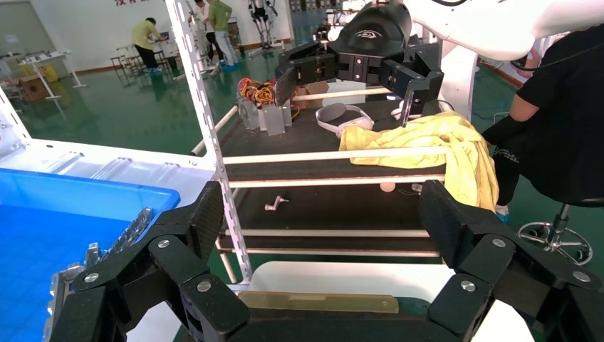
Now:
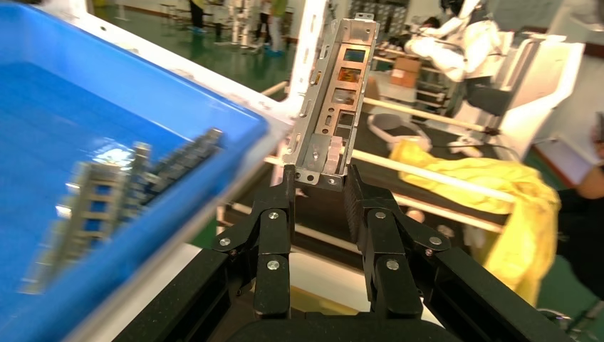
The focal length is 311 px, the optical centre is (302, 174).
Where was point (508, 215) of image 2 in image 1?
[445, 164]
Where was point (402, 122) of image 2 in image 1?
[346, 107]
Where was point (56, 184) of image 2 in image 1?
[45, 294]
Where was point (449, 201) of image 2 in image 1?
[395, 168]
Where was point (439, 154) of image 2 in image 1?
[384, 126]
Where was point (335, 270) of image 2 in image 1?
[303, 266]
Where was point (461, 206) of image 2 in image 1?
[407, 170]
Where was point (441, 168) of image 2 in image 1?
[381, 142]
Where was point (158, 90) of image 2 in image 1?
[99, 196]
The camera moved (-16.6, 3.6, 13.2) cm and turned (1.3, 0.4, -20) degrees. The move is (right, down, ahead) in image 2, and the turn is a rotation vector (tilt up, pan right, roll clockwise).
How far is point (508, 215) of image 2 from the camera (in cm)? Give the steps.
Same point in image 1: (445, 164)
Lens distortion: small
With the camera's turn undone = (445, 164) rotated by (-1.3, -0.4, 20) degrees = (436, 220)
Disparity in x = 436 - 508 = -72 px
Pixels from centre = 436 - 302 = 134 px
Depth = (focal length * move right - pixels from centre * move ahead) / disparity = (311 * (-16.6) - 134 * 13.2) / (-72) = (-5162.6 - 1768.8) / (-72) = -6931.4 / (-72) = 96.3 cm
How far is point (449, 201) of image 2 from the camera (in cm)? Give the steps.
Same point in image 1: (395, 168)
Lens distortion: small
With the camera's turn undone = (395, 168) rotated by (-1.3, -0.4, 20) degrees = (388, 207)
Disparity in x = 388 - 449 = -61 px
Pixels from centre = 388 - 302 = 86 px
Depth = (focal length * move right - pixels from centre * move ahead) / disparity = (311 * (-16.6) - 86 * 13.2) / (-61) = (-5162.6 - 1135.2) / (-61) = -6297.8 / (-61) = 103.2 cm
